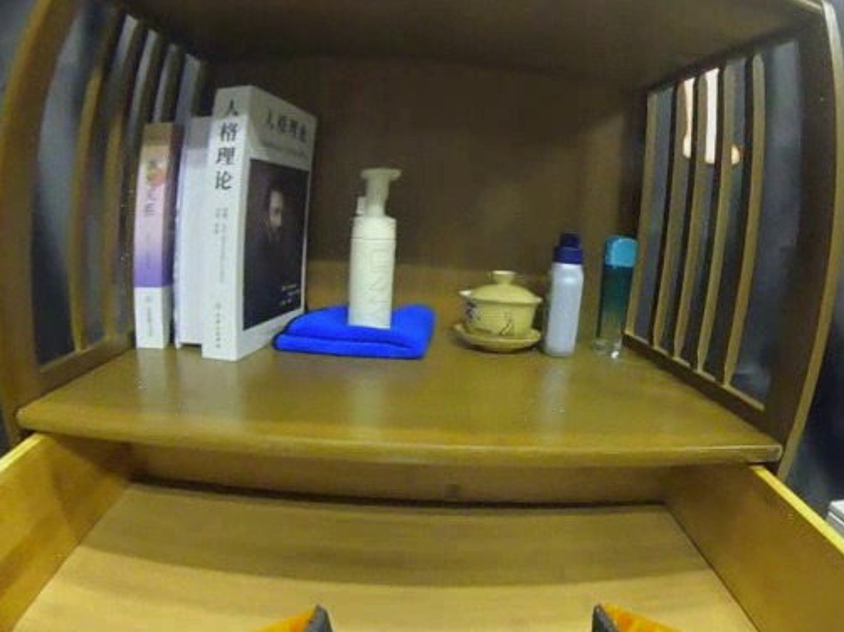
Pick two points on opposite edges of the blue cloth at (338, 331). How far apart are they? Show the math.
Real size ≈ 14.1 cm
Edge pixels: (283, 331), (432, 331)
Apparent size = 432 − 283 = 149 px
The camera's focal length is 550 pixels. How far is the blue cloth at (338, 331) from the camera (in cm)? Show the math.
Distance from the camera = focal length × real size / apparent size = 550 × 14.1 / 149 = 52.0 cm
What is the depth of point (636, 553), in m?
0.393
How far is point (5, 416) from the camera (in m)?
0.274
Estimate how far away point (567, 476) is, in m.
0.450
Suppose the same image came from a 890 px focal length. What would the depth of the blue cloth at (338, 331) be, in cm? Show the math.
Distance from the camera = focal length × real size / apparent size = 890 × 14.1 / 149 = 84.2 cm
